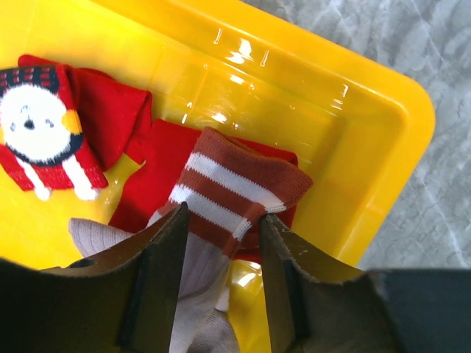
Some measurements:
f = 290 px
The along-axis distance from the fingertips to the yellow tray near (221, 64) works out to 7.5 centimetres.
